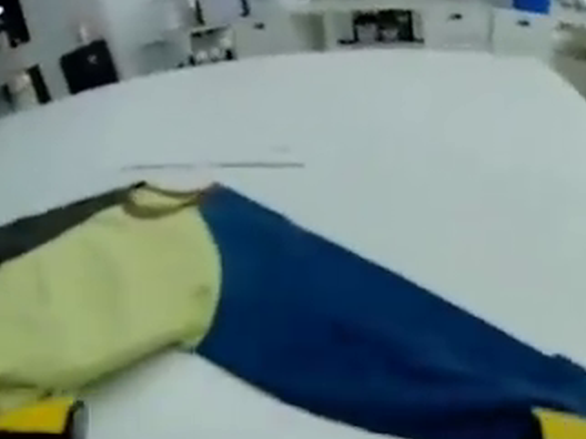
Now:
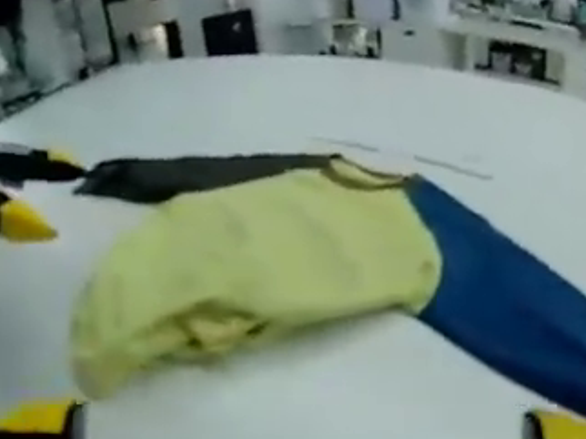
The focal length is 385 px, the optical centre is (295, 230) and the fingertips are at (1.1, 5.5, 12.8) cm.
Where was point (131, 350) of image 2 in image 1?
out of view
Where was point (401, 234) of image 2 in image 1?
[185, 258]
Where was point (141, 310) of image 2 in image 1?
out of view
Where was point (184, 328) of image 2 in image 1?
out of view
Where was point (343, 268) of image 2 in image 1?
[125, 312]
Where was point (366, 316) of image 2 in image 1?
[146, 359]
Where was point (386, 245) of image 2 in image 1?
[168, 275]
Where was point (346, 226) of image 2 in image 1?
[136, 263]
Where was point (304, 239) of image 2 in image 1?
[93, 289]
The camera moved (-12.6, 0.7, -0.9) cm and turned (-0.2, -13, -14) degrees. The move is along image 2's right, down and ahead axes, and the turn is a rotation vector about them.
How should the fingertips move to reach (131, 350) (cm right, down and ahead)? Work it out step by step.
Same point in image 1: out of view, so can't triangulate
Depth by eye ≈ 25.3 cm
Right of the camera ≈ -11.9 cm
Down from the camera ≈ 8.7 cm
From the fingertips = (right, down, depth) − fingertips = (-11.9, 8.7, 25.3) − (1.1, 5.5, 12.8) = (-13.0, 3.2, 12.5) cm
Between the fingers? no
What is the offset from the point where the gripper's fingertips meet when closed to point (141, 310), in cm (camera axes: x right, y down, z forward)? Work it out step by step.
Same point in image 1: out of view, so can't triangulate
Depth by eye ≈ 30.3 cm
Right of the camera ≈ -13.1 cm
Down from the camera ≈ 6.8 cm
From the fingertips = (right, down, depth) − fingertips = (-13.1, 6.8, 30.3) − (1.1, 5.5, 12.8) = (-14.2, 1.3, 17.5) cm
Between the fingers? no
